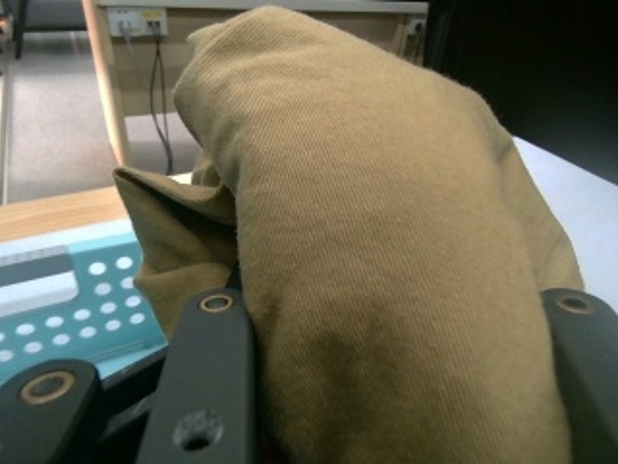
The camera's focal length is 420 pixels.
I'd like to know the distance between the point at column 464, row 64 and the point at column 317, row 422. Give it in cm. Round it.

About 158 centimetres, straight-line.

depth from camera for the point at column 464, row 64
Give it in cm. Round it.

The point at column 464, row 64 sits about 142 centimetres away.

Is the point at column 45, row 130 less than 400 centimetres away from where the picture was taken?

Yep

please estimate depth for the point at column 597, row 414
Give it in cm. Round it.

Roughly 5 centimetres.

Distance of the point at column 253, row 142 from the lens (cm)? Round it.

I'd say 8 centimetres.

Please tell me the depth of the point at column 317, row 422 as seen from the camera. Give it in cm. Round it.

Roughly 7 centimetres.

